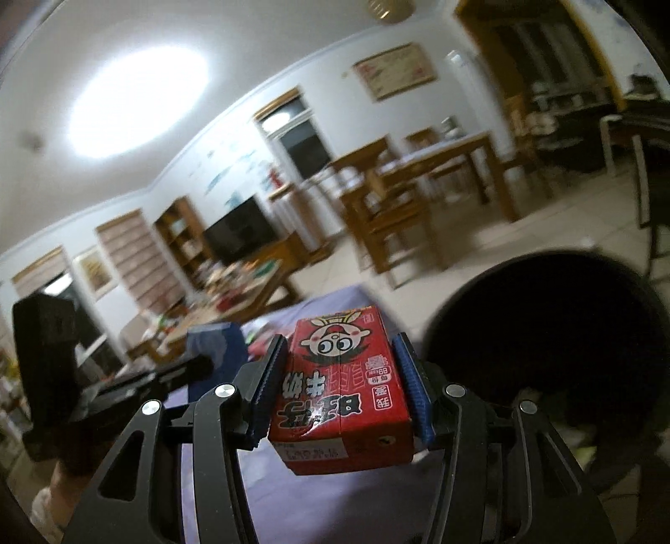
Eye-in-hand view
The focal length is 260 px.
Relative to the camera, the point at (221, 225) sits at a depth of 349 cm.
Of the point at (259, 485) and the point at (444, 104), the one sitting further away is the point at (444, 104).
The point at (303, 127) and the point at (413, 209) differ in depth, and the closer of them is the point at (413, 209).
